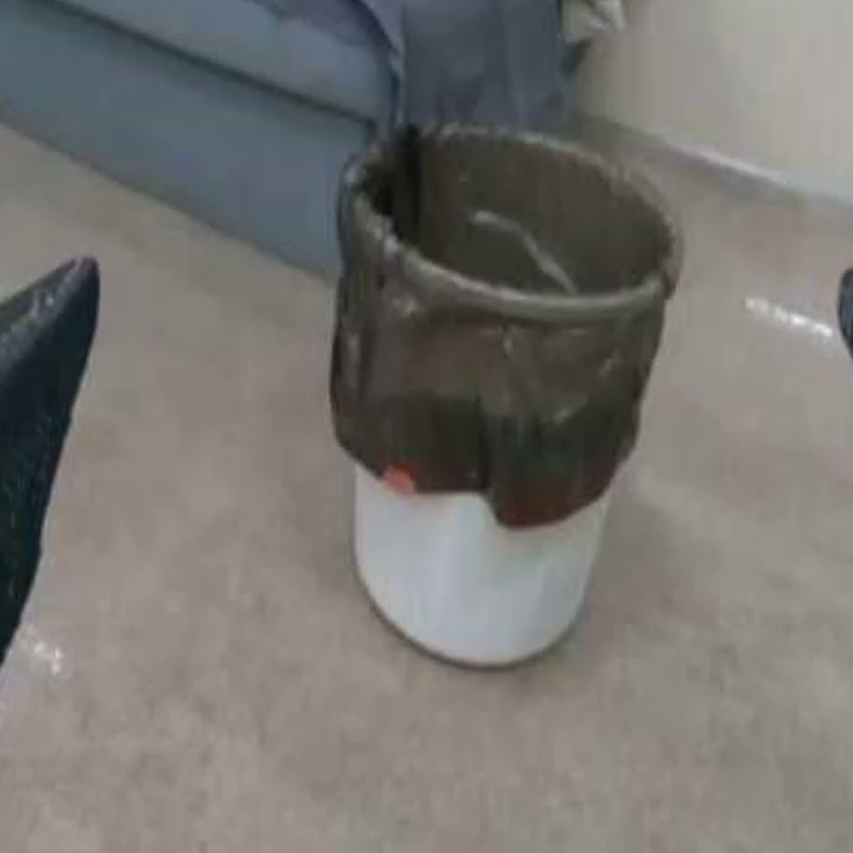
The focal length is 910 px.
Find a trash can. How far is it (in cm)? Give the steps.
Position in the image: (473, 462)
Opposite edges: (331, 388), (639, 403)
Apparent span = √((639 - 331)² + (403 - 388)²) = 308 px
Actual span ≈ 20.8 cm
Depth = focal length × actual span / apparent span = 910 × 20.8 / 308 = 61.5 cm
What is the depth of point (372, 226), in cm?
59.5
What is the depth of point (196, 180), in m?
1.137
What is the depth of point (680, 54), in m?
1.498
